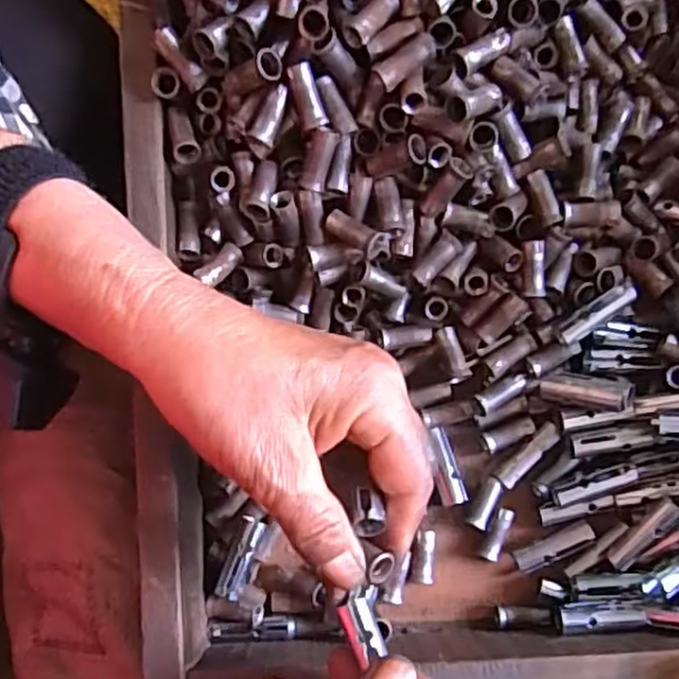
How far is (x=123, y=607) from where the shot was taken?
324 millimetres

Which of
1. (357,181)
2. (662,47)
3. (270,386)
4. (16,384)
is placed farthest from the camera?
(662,47)

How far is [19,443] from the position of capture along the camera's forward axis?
351mm

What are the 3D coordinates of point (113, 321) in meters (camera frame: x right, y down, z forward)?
(-0.074, -0.005, 0.241)

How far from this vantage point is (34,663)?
330 millimetres

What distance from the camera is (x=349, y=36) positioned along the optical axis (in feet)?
0.983

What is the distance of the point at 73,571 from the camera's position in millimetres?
330

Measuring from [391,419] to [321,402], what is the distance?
25 millimetres

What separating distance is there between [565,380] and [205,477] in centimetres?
17.2

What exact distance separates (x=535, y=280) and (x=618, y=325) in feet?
0.148

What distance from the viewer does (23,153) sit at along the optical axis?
0.269 m

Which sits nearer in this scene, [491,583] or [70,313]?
[70,313]

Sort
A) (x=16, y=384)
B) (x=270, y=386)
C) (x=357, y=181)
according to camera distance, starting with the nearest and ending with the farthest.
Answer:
(x=270, y=386)
(x=16, y=384)
(x=357, y=181)

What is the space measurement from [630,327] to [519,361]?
5.2 centimetres

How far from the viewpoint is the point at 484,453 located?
0.341m

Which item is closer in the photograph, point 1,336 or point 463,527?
point 1,336

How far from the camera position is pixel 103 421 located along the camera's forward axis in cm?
34.9

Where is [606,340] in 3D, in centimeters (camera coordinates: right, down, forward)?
(12.2, 0.1, 32.8)

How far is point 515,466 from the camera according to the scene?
0.328m

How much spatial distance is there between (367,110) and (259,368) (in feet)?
0.436

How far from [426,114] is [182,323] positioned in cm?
14.0

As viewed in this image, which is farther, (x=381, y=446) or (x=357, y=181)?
(x=357, y=181)

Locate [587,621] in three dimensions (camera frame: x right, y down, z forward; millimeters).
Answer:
(108, 122, 299)
